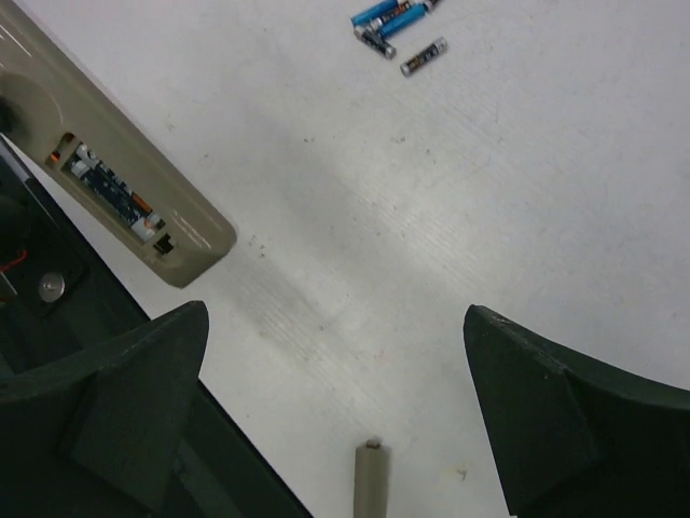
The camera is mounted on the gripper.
How far is pixel (444, 417) from me, looking through this camera? Use cm.
=> 31.4 cm.
How far is pixel (249, 277) from me, looking through this camera? Use cm.
=> 36.8 cm.
How far is pixel (59, 457) from me, looking through this camera? Use cm.
=> 7.1 cm.
How far is pixel (203, 428) from me, looking through this camera? Use cm.
=> 35.7 cm.
How far is pixel (183, 194) from me, looking through this camera? Use cm.
=> 18.0 cm.
